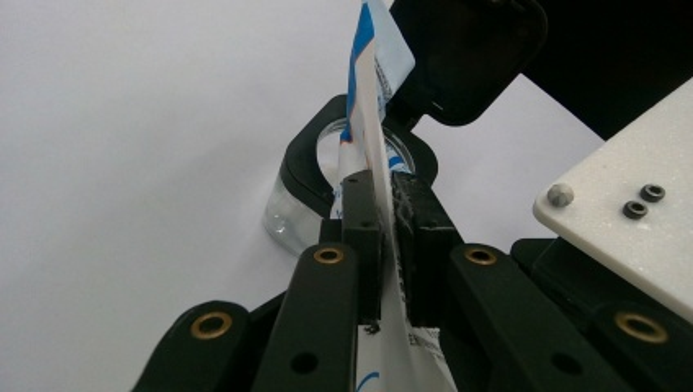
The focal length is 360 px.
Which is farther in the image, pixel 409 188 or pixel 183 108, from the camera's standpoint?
pixel 183 108

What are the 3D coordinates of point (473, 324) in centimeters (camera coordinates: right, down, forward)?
(2.2, 2.3, 6.3)

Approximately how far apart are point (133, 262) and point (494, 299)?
0.669 feet

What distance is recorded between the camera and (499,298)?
0.061 meters

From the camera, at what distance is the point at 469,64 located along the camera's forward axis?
7.31 inches

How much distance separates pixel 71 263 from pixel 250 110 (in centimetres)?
15.5

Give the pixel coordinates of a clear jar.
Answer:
[316,203]

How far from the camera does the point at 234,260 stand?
0.221 m

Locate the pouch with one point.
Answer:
(371,98)

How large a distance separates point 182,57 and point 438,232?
276 millimetres

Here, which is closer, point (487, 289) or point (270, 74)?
point (487, 289)

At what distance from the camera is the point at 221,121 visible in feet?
0.867

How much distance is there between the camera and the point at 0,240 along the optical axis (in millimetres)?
184

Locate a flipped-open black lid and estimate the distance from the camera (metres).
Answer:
[466,56], 0.184 metres

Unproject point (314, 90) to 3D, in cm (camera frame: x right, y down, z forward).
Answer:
(-2.8, -9.3, 31.2)

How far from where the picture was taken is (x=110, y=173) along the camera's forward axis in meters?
0.219

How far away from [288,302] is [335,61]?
314 millimetres

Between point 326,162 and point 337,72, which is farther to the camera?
point 337,72

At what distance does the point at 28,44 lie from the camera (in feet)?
0.786

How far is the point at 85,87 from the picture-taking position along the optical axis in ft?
0.786
